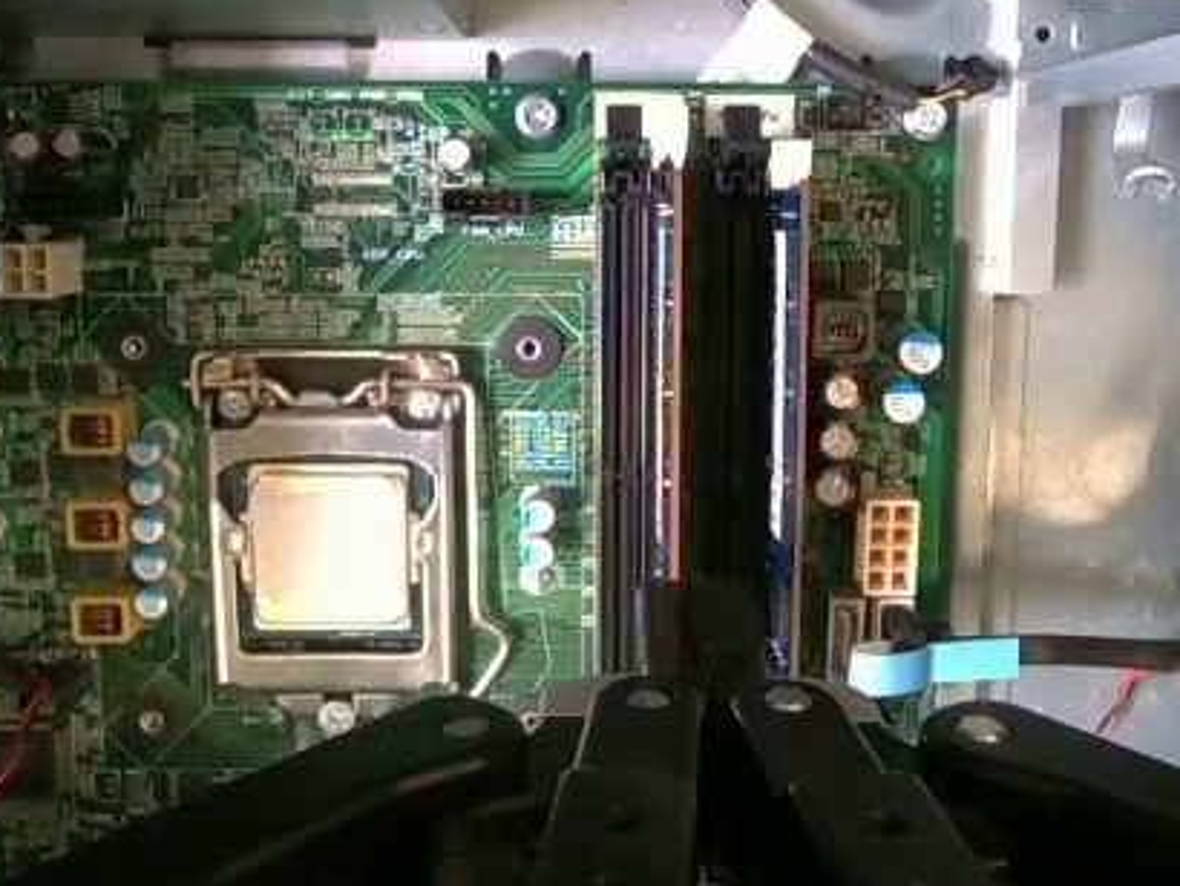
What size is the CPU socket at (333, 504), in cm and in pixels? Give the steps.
Real size ≈ 6.7 cm
Edge pixels: (333, 352), (333, 694)
Size in pixels = 694 − 352 = 342 px
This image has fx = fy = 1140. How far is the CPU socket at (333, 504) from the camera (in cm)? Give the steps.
Distance from the camera = focal length × real size ÷ size in pixels = 1140 × 6.7 ÷ 342 = 22.3 cm
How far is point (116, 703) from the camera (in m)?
0.223
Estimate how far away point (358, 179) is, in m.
0.212
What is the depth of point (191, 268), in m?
0.213
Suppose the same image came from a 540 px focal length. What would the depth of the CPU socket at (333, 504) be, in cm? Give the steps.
Distance from the camera = focal length × real size ÷ size in pixels = 540 × 6.7 ÷ 342 = 10.6 cm
